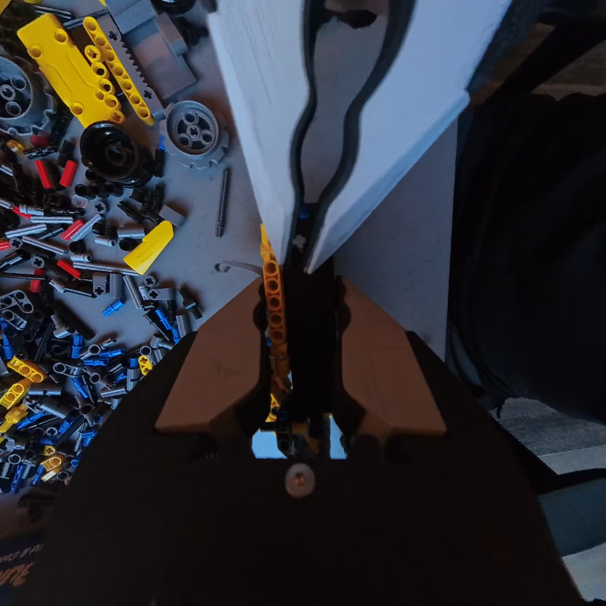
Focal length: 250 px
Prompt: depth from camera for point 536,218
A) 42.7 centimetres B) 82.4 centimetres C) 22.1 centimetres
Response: C

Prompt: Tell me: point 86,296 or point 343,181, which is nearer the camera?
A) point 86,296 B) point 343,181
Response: B

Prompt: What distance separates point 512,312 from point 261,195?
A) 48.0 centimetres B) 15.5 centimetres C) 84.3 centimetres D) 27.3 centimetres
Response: D

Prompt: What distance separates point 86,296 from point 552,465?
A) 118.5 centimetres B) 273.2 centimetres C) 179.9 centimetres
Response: C

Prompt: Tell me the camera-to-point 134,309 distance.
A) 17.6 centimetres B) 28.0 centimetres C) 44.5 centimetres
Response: A

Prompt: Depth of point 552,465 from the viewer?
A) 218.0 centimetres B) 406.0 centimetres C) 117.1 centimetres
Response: C

